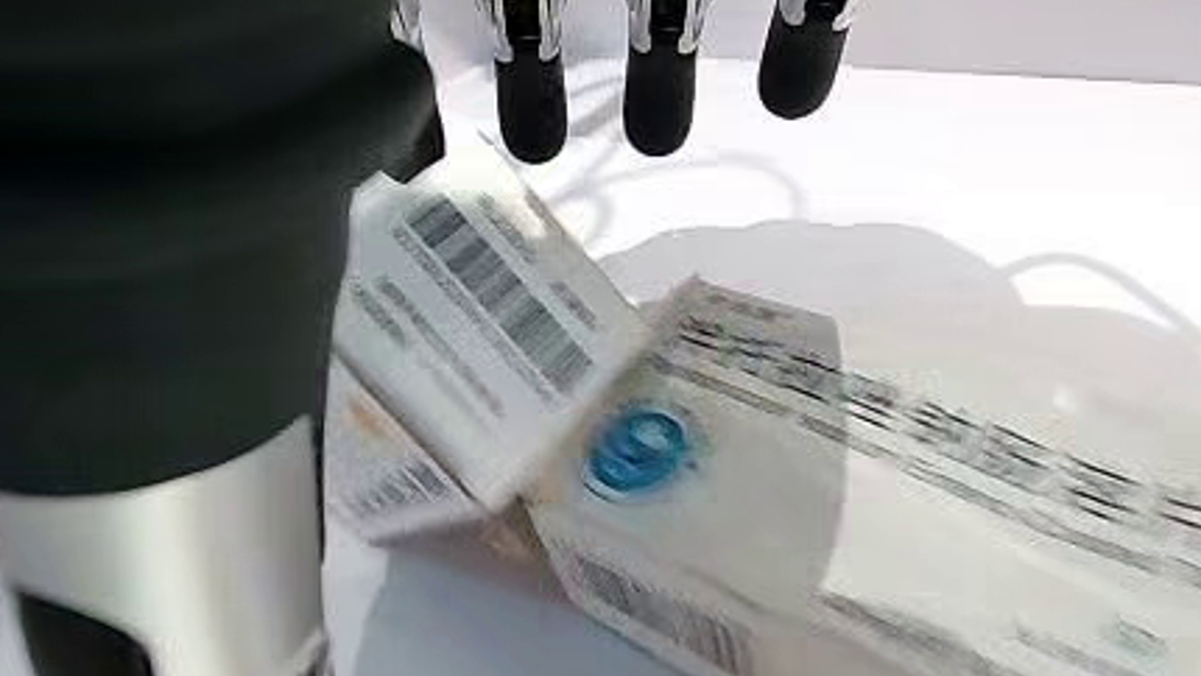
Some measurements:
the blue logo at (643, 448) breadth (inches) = 0.6
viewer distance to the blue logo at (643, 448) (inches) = 4.8
